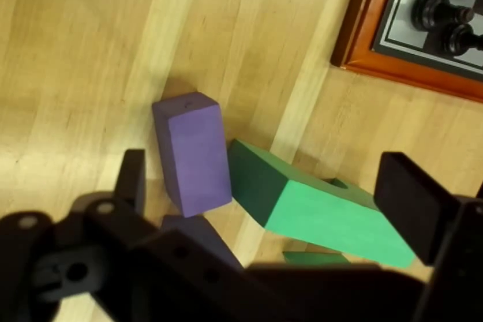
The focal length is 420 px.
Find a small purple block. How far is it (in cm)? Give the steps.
Position in the image: (188, 121)
Opposite edges: (183, 95), (203, 211)
Size in the image = √((203 - 183)² + (211 - 95)²) = 118 px
Actual size ≈ 8.4 cm
Distance = focal length × actual size / size in the image = 420 × 8.4 / 118 = 29.9 cm
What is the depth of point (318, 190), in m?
0.279
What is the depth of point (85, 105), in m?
0.285
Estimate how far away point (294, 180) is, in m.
0.270
